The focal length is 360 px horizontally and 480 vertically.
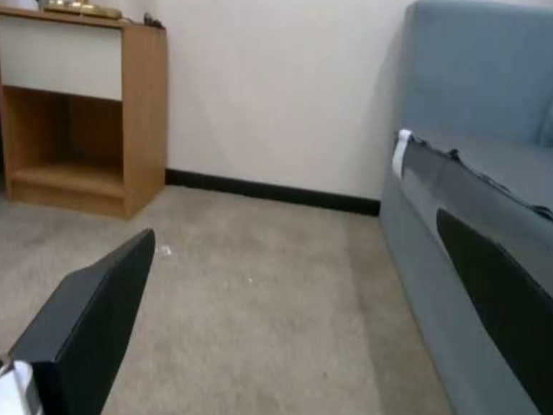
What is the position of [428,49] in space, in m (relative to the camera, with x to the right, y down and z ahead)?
(0.455, -0.356, 1.052)

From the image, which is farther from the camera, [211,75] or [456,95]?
[211,75]

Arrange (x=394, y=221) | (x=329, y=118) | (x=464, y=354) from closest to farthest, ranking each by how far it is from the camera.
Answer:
1. (x=464, y=354)
2. (x=394, y=221)
3. (x=329, y=118)

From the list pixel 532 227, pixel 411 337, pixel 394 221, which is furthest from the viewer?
pixel 394 221

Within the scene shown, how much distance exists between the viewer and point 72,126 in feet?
4.340

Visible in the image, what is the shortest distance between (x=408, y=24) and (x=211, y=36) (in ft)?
2.172

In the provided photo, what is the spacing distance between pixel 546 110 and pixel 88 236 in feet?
4.351

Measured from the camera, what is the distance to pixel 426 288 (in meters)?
0.745

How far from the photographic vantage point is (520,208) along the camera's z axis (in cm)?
44.4

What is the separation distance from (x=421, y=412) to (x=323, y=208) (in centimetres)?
79.1

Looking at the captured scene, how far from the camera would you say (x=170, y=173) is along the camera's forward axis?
136.7 centimetres

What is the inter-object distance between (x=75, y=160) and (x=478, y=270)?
54.51 inches

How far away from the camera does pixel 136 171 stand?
3.598 ft

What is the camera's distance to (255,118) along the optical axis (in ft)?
4.261

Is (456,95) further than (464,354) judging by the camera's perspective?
Yes

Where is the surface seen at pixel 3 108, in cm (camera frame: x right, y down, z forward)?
(-80.7, -22.0, 101.2)

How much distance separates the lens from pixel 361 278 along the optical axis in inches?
37.73

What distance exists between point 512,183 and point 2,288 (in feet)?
3.143

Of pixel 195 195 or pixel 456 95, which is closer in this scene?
pixel 456 95

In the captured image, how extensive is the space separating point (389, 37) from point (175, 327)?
3.208 feet

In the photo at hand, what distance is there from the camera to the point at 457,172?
0.611m

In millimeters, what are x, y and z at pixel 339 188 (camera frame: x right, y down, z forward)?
(236, -54, 1335)

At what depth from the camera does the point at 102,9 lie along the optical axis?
3.316 feet
